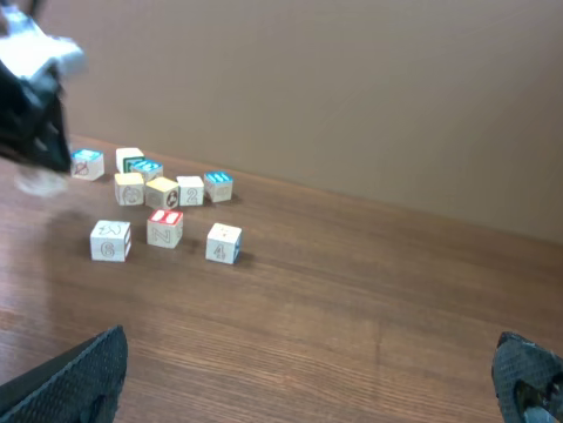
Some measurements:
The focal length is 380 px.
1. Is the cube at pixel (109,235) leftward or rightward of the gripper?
left
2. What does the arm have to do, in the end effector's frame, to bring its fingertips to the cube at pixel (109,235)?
19.4 cm left, then 10.1 cm down, then 24.6 cm forward
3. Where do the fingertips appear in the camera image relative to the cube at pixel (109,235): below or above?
below
